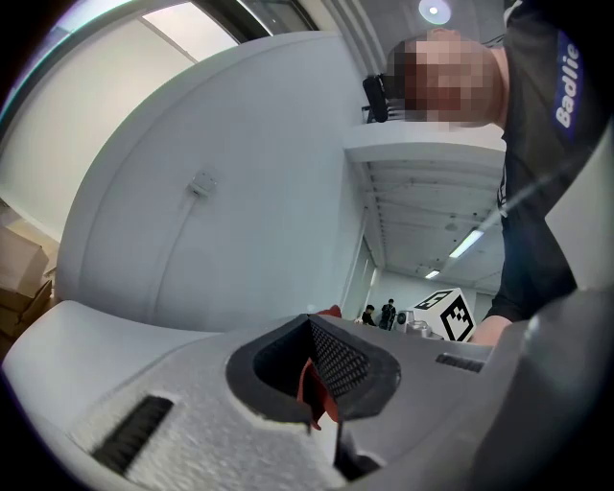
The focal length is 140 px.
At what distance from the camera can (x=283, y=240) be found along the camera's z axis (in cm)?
83.5

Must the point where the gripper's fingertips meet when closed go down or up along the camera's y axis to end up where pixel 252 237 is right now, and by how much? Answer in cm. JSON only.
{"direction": "up", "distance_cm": 8.9}

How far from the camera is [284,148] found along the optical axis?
28.30 inches

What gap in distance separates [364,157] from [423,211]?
1.48m

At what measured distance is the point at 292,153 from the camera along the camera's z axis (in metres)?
0.77

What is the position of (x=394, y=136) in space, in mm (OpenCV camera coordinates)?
(828, -1022, 1052)

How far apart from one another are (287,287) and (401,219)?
2493mm

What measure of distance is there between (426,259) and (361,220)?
2731mm

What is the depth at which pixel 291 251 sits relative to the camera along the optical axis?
0.91 meters

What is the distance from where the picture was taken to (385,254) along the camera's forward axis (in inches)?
160.65

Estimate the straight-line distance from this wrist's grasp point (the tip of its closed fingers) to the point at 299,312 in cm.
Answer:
109.5

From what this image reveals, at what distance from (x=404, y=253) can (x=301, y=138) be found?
391.6 cm

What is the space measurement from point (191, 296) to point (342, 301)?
177.9 centimetres

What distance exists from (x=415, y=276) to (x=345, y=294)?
349.6cm

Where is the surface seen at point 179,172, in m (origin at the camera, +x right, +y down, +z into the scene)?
(-0.428, -0.246, 0.365)

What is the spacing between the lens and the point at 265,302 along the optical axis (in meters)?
0.78

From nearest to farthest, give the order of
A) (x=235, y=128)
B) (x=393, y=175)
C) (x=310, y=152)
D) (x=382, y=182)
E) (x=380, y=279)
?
(x=235, y=128) → (x=310, y=152) → (x=393, y=175) → (x=382, y=182) → (x=380, y=279)

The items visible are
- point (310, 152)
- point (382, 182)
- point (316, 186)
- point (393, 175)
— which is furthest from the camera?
point (382, 182)

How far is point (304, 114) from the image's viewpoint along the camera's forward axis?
78.6 cm

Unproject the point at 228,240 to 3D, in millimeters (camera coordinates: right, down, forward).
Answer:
(-327, -19, 566)

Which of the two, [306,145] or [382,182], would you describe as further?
[382,182]

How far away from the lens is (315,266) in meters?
1.18

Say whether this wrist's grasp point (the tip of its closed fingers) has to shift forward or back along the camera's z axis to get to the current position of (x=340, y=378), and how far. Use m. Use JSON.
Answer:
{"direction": "back", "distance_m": 0.043}

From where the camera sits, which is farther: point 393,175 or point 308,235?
point 393,175

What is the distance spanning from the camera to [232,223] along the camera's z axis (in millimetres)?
569

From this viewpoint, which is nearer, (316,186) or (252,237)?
(252,237)

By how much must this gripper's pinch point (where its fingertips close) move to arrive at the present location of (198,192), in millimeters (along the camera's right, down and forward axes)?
(-392, -240, 316)
